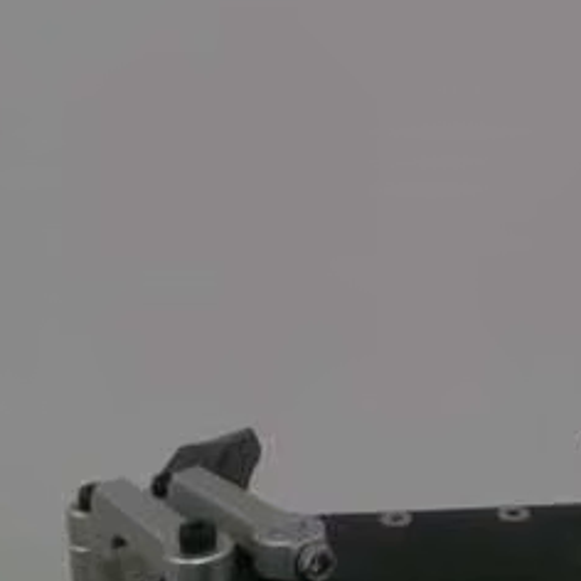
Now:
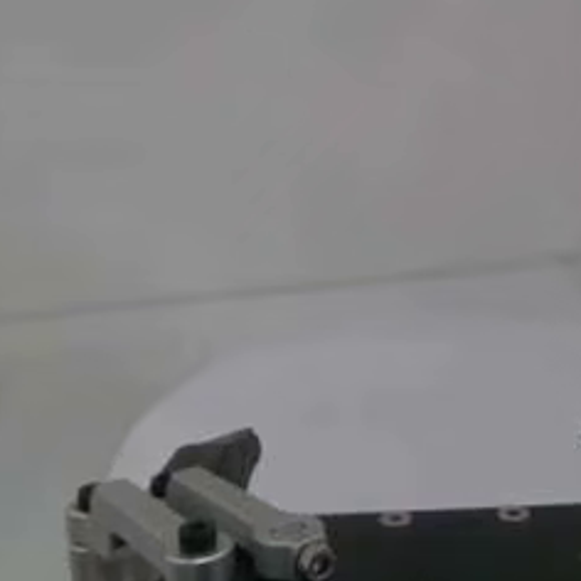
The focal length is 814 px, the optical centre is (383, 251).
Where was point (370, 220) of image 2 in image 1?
out of view
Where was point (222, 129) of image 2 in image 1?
[386, 466]
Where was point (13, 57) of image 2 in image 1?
[104, 383]
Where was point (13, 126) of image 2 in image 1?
[105, 472]
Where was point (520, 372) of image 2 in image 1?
out of view
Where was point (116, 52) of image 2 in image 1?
[238, 370]
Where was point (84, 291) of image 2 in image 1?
out of view
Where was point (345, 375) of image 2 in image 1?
out of view
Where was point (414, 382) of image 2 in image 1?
out of view
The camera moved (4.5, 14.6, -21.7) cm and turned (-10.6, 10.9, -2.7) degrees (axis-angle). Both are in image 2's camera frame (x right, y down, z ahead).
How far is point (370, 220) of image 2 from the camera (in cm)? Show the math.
In image 1: out of view, so can't triangulate
Depth by eye: about 76.6 cm
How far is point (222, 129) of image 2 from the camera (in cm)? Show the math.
In image 1: (386, 466)
Lens distortion: small
With the camera's turn undone = (386, 466) rotated by (10.6, -10.9, 2.7) degrees = (225, 309)
Disparity in y = 309 - 129 = 180 px
Pixels from centre = 309 - 251 = 58 px
Depth = (focal length * move down - pixels from centre * move ahead) / disparity = (814 * 14.6 - 58 * (-21.7)) / 180 = (11884.4 - (-1258.6)) / 180 = 13143 / 180 = 73.0 cm
